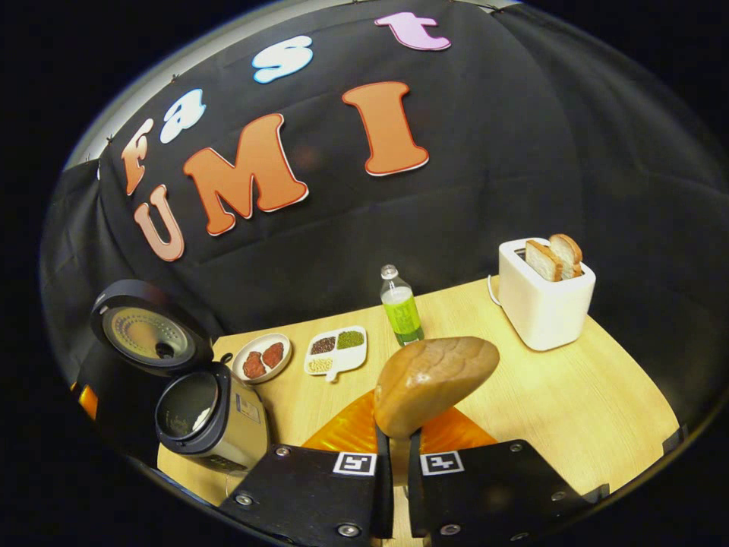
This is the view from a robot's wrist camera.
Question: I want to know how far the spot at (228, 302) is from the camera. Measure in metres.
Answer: Roughly 0.76 m.

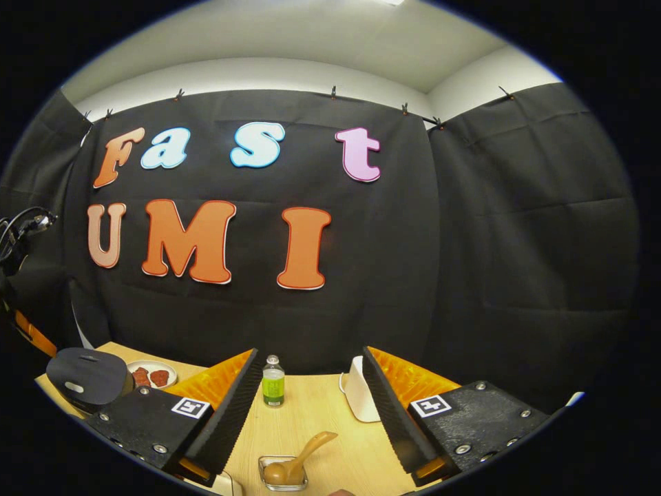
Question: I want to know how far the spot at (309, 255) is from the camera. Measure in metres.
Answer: Roughly 0.71 m.

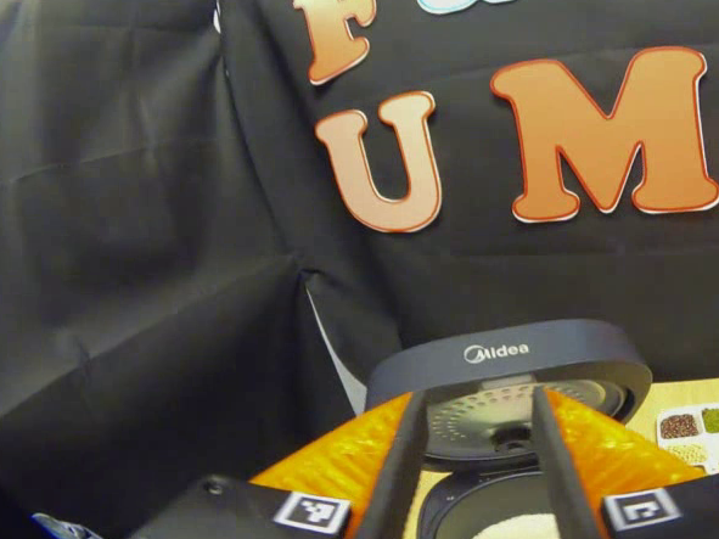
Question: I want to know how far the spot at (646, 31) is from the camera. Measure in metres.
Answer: Roughly 0.36 m.

